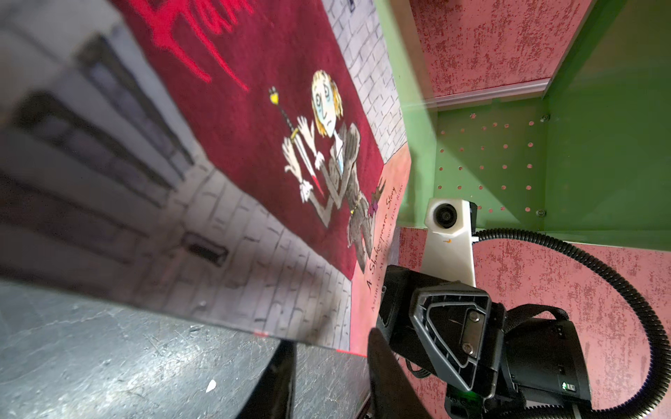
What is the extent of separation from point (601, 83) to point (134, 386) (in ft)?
1.53

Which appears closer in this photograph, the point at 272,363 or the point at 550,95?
the point at 272,363

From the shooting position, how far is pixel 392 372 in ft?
0.23

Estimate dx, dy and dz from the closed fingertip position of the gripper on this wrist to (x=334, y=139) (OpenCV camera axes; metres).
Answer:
(0.002, -0.079, 0.009)

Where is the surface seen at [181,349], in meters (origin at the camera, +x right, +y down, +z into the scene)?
(-0.115, 0.101, 0.180)

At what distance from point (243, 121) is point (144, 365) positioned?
0.612 feet

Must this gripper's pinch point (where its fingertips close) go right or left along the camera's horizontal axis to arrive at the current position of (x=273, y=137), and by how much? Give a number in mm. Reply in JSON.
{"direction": "left", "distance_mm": 17}

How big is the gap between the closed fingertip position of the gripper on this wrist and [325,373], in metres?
0.34

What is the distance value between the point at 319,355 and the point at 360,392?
229mm

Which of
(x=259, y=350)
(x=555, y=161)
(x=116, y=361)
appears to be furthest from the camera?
(x=555, y=161)

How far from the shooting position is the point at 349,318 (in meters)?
0.12

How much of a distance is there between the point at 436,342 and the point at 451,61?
615 millimetres

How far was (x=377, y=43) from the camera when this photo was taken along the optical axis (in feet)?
0.45

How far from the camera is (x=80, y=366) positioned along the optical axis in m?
0.13

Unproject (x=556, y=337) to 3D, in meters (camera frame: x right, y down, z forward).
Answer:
(0.194, 0.105, 0.204)

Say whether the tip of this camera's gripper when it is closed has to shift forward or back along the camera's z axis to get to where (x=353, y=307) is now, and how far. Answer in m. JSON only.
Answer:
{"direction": "forward", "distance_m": 0.031}

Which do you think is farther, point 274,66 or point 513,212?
point 513,212

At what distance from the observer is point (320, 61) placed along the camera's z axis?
90 mm

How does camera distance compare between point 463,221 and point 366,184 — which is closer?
point 366,184

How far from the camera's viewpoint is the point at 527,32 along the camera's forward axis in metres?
0.46

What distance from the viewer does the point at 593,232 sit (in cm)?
25.6

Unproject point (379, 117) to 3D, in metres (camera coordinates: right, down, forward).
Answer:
(0.029, -0.053, 0.147)

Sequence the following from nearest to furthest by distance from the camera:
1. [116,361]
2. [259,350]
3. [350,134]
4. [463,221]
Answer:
1. [350,134]
2. [116,361]
3. [463,221]
4. [259,350]

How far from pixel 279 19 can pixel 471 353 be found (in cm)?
20.7

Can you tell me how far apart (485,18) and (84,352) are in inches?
25.86

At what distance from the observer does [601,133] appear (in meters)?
0.24

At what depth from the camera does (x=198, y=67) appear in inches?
2.04
